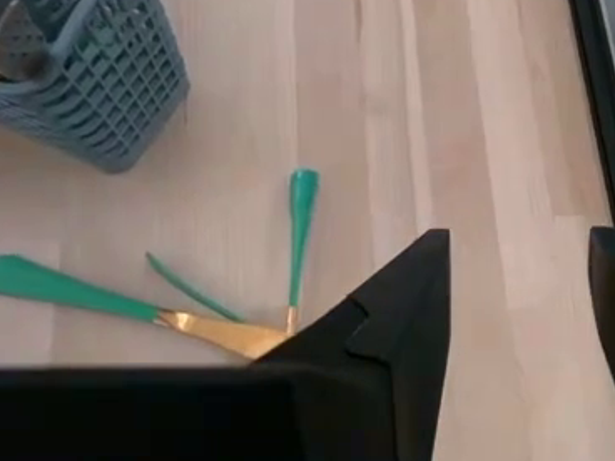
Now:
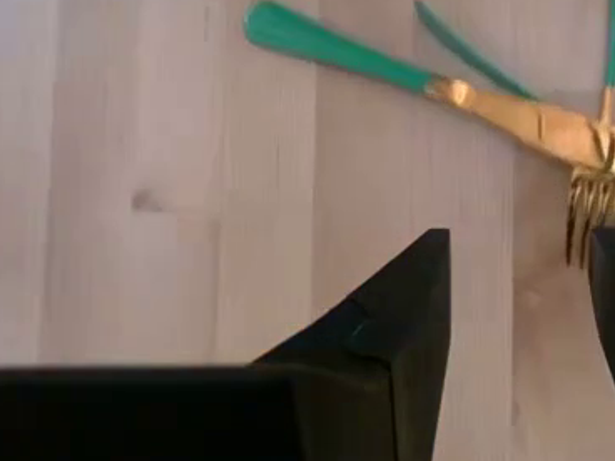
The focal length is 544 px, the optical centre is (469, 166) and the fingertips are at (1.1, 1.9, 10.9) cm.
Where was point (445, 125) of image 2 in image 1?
[170, 346]
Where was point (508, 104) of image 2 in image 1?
[221, 326]
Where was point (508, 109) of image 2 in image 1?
[221, 330]
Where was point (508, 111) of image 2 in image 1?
[221, 331]
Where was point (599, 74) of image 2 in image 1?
[286, 299]
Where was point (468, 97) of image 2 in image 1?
[188, 323]
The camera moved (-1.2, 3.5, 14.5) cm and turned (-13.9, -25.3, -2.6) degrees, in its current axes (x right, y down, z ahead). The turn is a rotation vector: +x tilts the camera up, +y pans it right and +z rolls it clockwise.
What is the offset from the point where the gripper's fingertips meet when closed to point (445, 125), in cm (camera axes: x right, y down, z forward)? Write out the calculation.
Same point in image 1: (170, 346)
Lens distortion: small
Without the rotation = (170, 346) rotated by (13.9, 25.3, 2.6) degrees = (439, 187)
Disparity in y = 187 - 125 = 62 px
Pixels from centre = 187 - 166 = 21 px
Depth = (focal length * move down - pixels from centre * move ahead) / disparity = (544 * 3.5 - 21 * 14.5) / 62 = (1904 - 304.5) / 62 = 1599.5 / 62 = 25.8 cm
Right of the camera = (x - centre x) * depth / focal length = (445 - 469) * 25.8 / 544 = -1.1 cm
Down from the camera = (y - centre y) * depth / focal length = (125 - 166) * 25.8 / 544 = -1.9 cm
Offset = (right, down, depth) - fingertips = (-1.1, -1.9, 25.8) - (1.1, 1.9, 10.9) = (-2.2, -3.8, 14.9) cm
Is that point where the fingertips would close? no
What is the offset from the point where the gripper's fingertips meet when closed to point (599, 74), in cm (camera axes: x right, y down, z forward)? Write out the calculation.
Same point in image 1: (286, 299)
Lens distortion: small
Without the rotation = (286, 299) rotated by (13.9, 25.3, 2.6) degrees = (533, 157)
Disparity in y = 157 - 74 = 83 px
Pixels from centre = 157 - 166 = -9 px
Depth = (focal length * move down - pixels from centre * move ahead) / disparity = (544 * 3.5 - (-9) * 14.5) / 83 = (1904 - (-130.5)) / 83 = 2034.5 / 83 = 24.5 cm
Right of the camera = (x - centre x) * depth / focal length = (599 - 469) * 24.5 / 544 = 5.9 cm
Down from the camera = (y - centre y) * depth / focal length = (74 - 166) * 24.5 / 544 = -4.1 cm
Offset = (right, down, depth) - fingertips = (5.9, -4.1, 24.5) - (1.1, 1.9, 10.9) = (4.8, -6.0, 13.6) cm
Is that point where the fingertips would close? no
